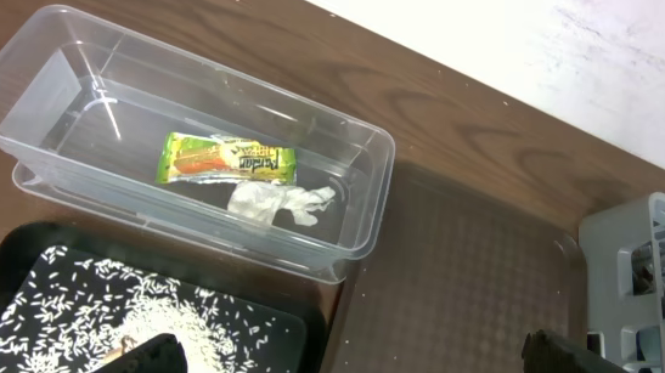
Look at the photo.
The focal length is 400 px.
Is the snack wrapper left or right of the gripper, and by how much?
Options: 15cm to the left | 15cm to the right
15cm to the left
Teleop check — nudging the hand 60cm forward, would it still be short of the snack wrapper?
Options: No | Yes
No
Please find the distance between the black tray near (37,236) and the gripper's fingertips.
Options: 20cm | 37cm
37cm
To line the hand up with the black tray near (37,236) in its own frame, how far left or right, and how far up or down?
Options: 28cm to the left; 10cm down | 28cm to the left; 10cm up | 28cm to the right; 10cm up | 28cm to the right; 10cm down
28cm to the left; 10cm down
